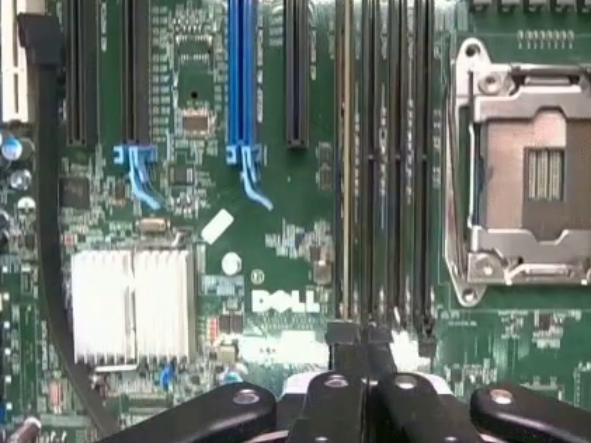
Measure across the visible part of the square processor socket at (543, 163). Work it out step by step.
Real span ≈ 8.4 cm
Edge pixels: (543, 66), (543, 285)
Span in the image = 285 - 66 = 219 px
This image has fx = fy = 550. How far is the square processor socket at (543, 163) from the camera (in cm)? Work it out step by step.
Distance from the camera = focal length · real span / span in the image = 550 · 8.4 / 219 = 21.1 cm
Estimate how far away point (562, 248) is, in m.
0.211
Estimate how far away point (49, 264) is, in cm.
21.3
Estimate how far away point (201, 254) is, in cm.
21.7
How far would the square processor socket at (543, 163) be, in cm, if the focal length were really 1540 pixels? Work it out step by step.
Distance from the camera = focal length · real span / span in the image = 1540 · 8.4 / 219 = 59.1 cm
